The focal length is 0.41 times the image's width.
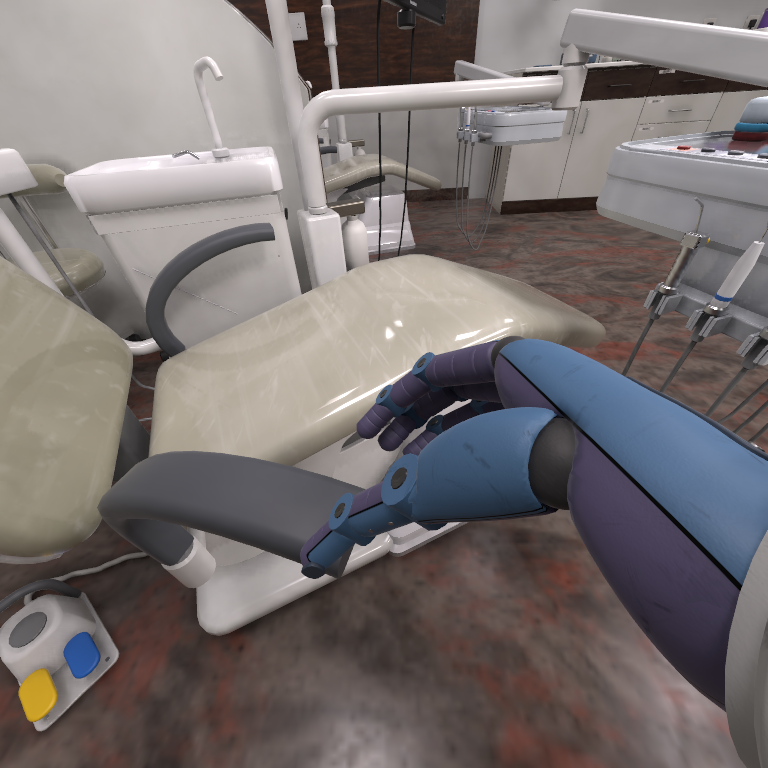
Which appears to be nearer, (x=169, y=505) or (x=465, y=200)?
(x=169, y=505)

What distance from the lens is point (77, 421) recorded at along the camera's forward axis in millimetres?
488

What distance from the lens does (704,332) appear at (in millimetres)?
478

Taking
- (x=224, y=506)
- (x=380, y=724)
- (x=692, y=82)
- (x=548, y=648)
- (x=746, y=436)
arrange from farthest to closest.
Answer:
(x=692, y=82)
(x=746, y=436)
(x=548, y=648)
(x=380, y=724)
(x=224, y=506)

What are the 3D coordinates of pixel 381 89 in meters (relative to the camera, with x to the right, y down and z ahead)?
(-0.006, -0.736, 0.847)

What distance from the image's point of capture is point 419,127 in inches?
112.63

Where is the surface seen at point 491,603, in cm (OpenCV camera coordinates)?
(22.2, 45.4, 70.1)

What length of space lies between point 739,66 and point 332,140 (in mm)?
2957

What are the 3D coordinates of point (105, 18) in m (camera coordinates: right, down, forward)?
(-0.740, -0.971, 0.901)

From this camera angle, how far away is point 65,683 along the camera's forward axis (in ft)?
2.068

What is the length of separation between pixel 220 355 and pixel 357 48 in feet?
10.130

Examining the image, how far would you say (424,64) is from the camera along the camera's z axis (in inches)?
102.55

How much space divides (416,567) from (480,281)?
65.1cm

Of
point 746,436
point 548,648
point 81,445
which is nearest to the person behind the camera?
point 81,445

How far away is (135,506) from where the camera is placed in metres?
0.271

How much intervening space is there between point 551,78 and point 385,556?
1.240 meters

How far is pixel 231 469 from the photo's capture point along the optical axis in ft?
0.854

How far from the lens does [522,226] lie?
2522mm

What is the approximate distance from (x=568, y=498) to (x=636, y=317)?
1.814 meters

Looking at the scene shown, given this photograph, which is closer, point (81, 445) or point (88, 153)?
point (81, 445)

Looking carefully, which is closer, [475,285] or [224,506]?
[224,506]

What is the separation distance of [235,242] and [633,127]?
3058 millimetres

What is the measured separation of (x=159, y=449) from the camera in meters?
0.552
